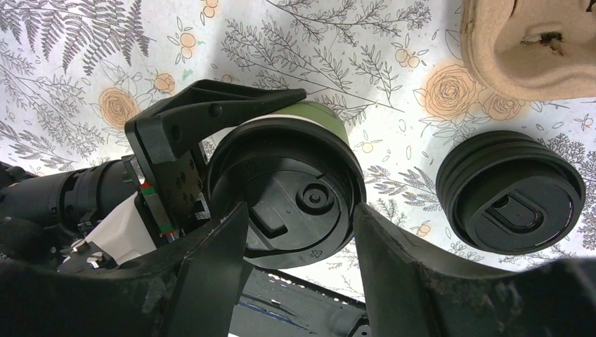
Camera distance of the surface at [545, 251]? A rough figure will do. Around 28 cm.
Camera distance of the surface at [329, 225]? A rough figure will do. Around 15 cm.
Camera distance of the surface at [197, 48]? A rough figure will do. Around 25 cm.
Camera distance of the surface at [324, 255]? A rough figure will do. Around 17 cm.
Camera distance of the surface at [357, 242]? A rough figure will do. Around 14 cm.
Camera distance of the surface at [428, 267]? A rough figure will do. Around 7 cm.
